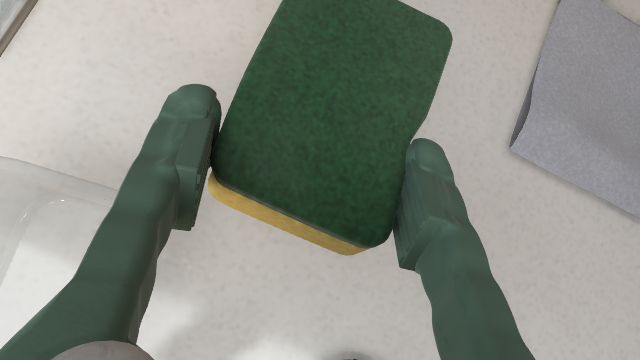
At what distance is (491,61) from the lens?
0.933 ft

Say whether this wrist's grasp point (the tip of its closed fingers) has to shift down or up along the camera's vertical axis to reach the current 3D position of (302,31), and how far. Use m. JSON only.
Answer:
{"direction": "up", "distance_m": 0.043}

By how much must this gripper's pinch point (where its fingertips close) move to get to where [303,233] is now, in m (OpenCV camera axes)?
(-0.002, 0.028, 0.002)

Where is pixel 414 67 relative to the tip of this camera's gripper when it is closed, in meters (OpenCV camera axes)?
(0.038, -0.031, 0.007)

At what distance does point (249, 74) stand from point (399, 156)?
0.056m

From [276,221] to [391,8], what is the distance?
9.1 centimetres

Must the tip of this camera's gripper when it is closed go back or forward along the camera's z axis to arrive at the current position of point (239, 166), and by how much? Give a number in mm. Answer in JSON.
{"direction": "back", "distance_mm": 18}

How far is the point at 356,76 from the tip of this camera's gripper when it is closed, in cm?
3.1

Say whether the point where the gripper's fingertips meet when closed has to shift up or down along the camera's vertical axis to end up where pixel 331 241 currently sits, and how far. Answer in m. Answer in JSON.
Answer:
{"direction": "down", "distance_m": 0.030}

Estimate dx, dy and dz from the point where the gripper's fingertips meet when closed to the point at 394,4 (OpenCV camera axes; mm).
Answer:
(32, -58, 14)

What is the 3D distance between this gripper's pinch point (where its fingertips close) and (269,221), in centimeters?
2.9

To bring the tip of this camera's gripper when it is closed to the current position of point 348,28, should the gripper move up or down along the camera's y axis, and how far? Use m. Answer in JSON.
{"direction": "up", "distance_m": 0.045}

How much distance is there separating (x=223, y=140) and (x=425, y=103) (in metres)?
0.071

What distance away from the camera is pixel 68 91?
8.80 inches

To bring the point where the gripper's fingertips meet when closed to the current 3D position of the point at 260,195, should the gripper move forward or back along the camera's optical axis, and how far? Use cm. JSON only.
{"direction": "back", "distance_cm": 1.8}

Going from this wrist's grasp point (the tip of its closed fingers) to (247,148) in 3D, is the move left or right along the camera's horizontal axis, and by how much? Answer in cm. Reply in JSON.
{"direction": "left", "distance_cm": 1.8}

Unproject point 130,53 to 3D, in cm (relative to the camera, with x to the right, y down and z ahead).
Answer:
(-11.3, -7.5, 23.3)

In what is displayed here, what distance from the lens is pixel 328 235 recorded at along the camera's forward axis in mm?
128

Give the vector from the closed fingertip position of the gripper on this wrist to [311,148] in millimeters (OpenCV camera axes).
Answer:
(1, -1, -10)

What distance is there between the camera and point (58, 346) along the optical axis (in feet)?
0.184
